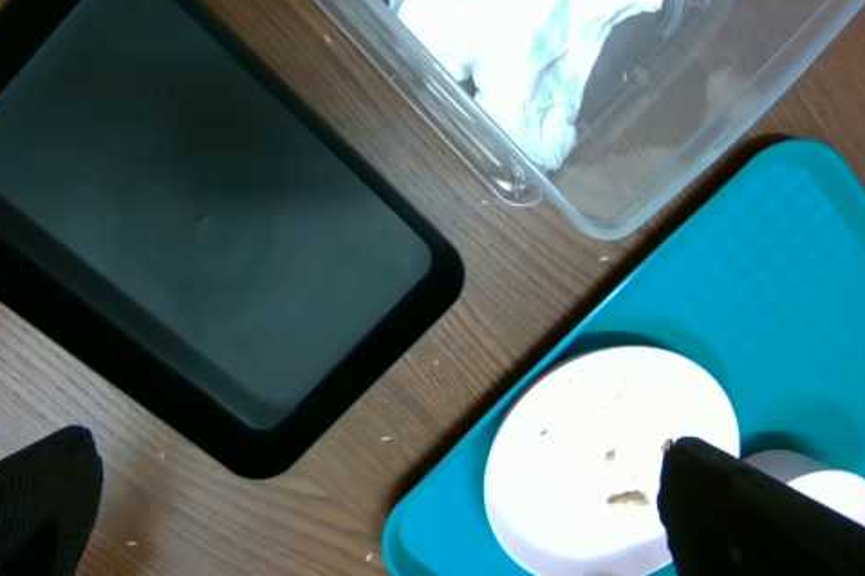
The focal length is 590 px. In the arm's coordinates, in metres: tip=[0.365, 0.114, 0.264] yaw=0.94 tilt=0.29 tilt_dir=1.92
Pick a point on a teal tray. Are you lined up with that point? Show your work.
Teal tray: at (784, 293)
Where the gripper would land: (311, 212)
Gap right in the picture: about 0.334 m
Gap up in the picture: about -0.061 m
Picture right, in the arm's axes = (cos(yaw), sin(yaw)) = (cos(0.94), sin(0.94)) = (0.590, 0.808)
Picture up, in the arm's axes = (-sin(yaw), cos(yaw)) = (-0.808, 0.590)
Move = gap right * picture right + gap up * picture up = 0.334 * (0.590, 0.808) + (-0.061) * (-0.808, 0.590) = (0.246, 0.234) m
New position = tip + move = (0.365, 0.114) + (0.246, 0.234) = (0.611, 0.348) m
Length of the move = sqrt(0.246^2 + 0.234^2) = 0.340 m
Lined up (within 0.02 m)? 0.340 >= 0.02, so no
